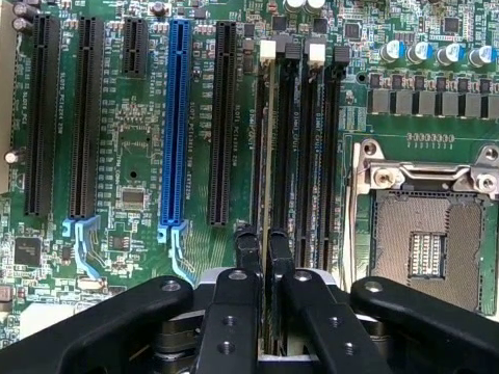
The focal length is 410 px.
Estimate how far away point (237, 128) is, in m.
0.19
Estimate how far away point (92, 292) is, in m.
0.19
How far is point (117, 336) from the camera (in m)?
0.09
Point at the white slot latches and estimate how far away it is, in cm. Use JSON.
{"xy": [267, 50], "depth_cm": 16.9}
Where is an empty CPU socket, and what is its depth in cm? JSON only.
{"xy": [426, 234], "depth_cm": 18.4}
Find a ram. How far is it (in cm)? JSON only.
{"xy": [262, 148], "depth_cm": 18.5}
